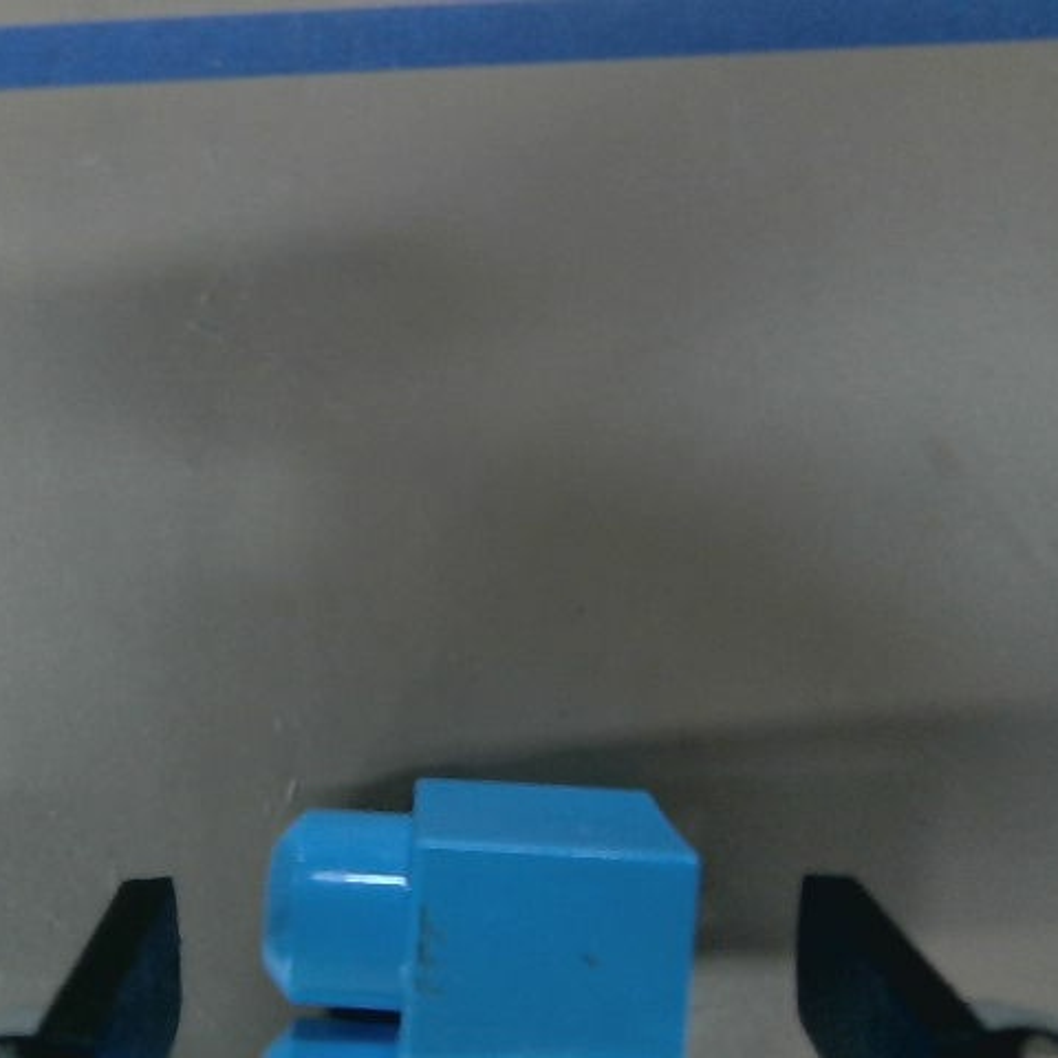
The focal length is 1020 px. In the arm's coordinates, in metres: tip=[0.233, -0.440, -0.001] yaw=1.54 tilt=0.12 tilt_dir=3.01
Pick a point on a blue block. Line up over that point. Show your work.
Blue block: at (512, 915)
Going straight down, the gripper lands at: (497, 899)
Gap right in the picture ≈ 0.000 m
Gap up in the picture ≈ 0.007 m
Picture right, in the arm's axes = (cos(yaw), sin(yaw)) = (cos(1.54), sin(1.54)) = (0.031, 1.000)
Picture up, in the arm's axes = (-sin(yaw), cos(yaw)) = (-1.000, 0.031)
Move = gap right × picture right + gap up × picture up = 0.000 × (0.031, 1.000) + 0.007 × (-1.000, 0.031) = (-0.007, 0.000) m
New position = tip + move = (0.233, -0.440) + (-0.007, 0.000) = (0.226, -0.440) m
Distance to move = √((-0.007)² + 0.000²) = 0.007 m
Lined up already (within 0.02 m)? 0.007 < 0.02, so yes
